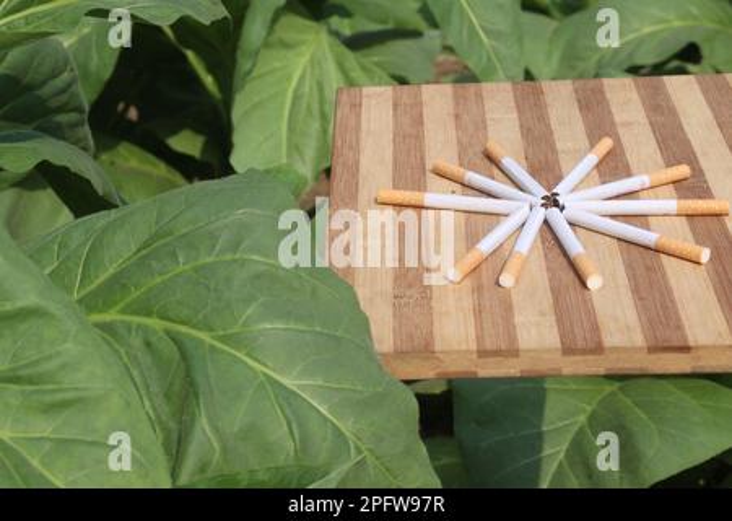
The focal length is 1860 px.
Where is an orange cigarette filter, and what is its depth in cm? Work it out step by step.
Position in the image: (684, 249)
Endpoints: (656, 243), (710, 256)
Apparent size = sqrt((710 - 656)**2 + (256 - 243)**2) = 56 px
Real size ~ 2.6 cm
Depth = focal length * real size / apparent size = 1860 * 2.6 / 56 = 86.4 cm
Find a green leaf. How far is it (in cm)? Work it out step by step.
Position in the image: (238, 342)
Endpoints: (91, 215), (413, 485)
Apparent size = sqrt((413 - 91)**2 + (485 - 215)**2) = 420 px
Real size ~ 18.6 cm
Depth = focal length * real size / apparent size = 1860 * 18.6 / 420 = 82.4 cm
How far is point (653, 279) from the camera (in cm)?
86.5
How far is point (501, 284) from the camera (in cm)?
86.6
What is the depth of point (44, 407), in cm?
76.3
